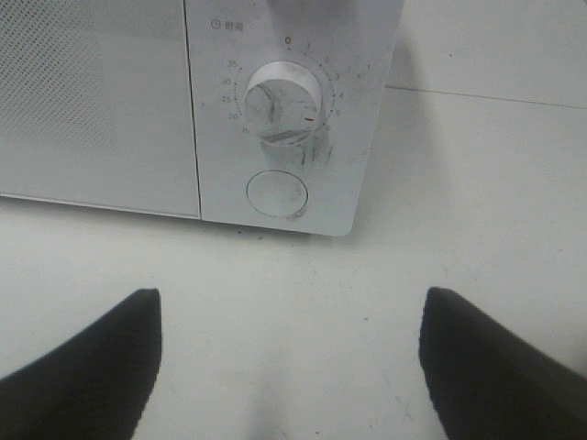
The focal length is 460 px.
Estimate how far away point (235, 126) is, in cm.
23.9
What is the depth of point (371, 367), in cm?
23.9
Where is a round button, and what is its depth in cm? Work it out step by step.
Pixel: (276, 192)
Opposite edges: (247, 193), (307, 193)
Span in pixels = 307 - 247 = 60 px
Physical span ≈ 3.6 cm
Distance = focal length * physical span / span in pixels = 460 * 3.6 / 60 = 27.6 cm
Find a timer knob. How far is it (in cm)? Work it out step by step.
Pixel: (284, 92)
Opposite edges: (283, 61), (283, 146)
Span in pixels = 146 - 61 = 85 px
Physical span ≈ 3.9 cm
Distance = focal length * physical span / span in pixels = 460 * 3.9 / 85 = 21.1 cm
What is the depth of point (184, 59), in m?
0.218
